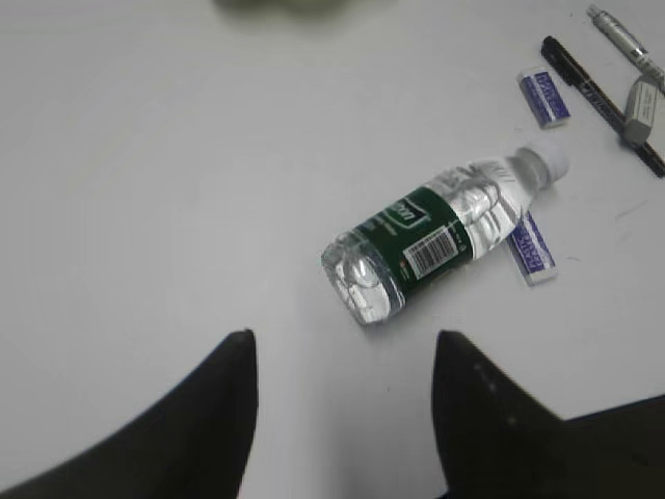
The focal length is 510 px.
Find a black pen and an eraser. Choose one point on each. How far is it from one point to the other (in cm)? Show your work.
Black pen: at (553, 51), depth: about 40.7 cm
Eraser: at (548, 108), depth: about 38.5 cm
Gap across the image: about 5.2 cm
Depth gap = 40.7 - 38.5 = 2.2 cm
Straight-line distance = sqrt(gap across the image^2 + depth gap^2) = sqrt(5.2^2 + 2.2^2) = 5.6 cm
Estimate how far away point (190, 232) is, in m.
0.363
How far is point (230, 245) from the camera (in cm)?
36.0
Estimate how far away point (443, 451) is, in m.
0.111
